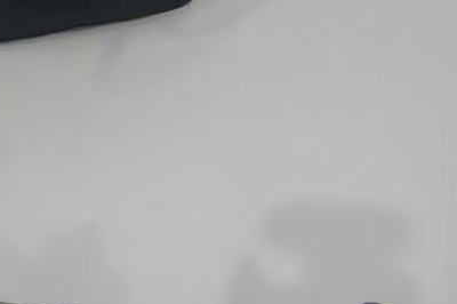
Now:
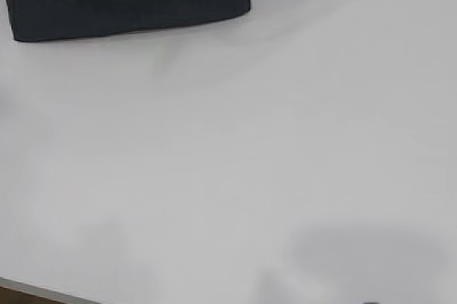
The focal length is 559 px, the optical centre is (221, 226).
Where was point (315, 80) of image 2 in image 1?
[263, 68]
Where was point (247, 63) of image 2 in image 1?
[193, 55]
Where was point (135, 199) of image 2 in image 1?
[89, 203]
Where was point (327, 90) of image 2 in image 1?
[275, 78]
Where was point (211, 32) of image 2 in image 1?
[155, 25]
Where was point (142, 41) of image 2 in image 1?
[84, 38]
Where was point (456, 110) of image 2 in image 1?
[403, 89]
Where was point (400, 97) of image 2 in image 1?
[348, 80]
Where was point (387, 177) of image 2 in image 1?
[341, 162]
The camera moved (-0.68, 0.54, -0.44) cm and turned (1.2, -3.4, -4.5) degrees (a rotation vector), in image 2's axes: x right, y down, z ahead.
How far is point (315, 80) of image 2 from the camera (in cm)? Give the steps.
In image 1: (263, 68)
Lens distortion: small
With the camera's turn undone = (263, 68) rotated by (-1.2, 3.4, 4.5) degrees = (308, 85)
Shift in x = 308 - 315 = -7 px, too small to triangulate
Depth by eye ≈ 50.4 cm
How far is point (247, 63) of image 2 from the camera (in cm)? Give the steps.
In image 1: (193, 55)
Lens distortion: small
With the camera's turn undone = (193, 55) rotated by (-1.2, 3.4, 4.5) degrees = (239, 67)
Shift in x = 239 - 247 = -8 px, too small to triangulate
Depth by eye ≈ 52.2 cm
